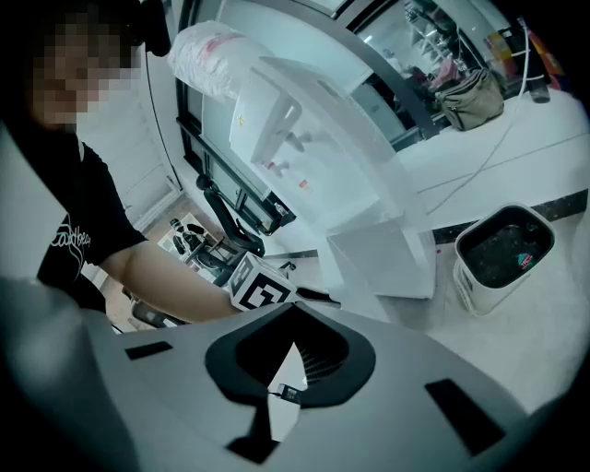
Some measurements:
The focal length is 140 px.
What's the z-distance of the dispenser at pixel column 304, row 139 from the camera? Roughly is fine.
Roughly 27 centimeters.
For point column 305, row 257 and point column 194, row 170, which is farther from the camera?
Point column 194, row 170.
Quick one: depth of point column 267, row 204? Roughly is fine.
Roughly 173 centimeters.
Distance of the dispenser at pixel column 304, row 139 relative to point column 305, row 257? Roughly is fine.
Roughly 119 centimeters.
How far from the camera would you say point column 284, row 145 is? Roughly is fine.
Roughly 30 centimeters.
How far are point column 208, row 209 and point column 377, row 222 from each other? Roughly is fine.
Roughly 306 centimeters.
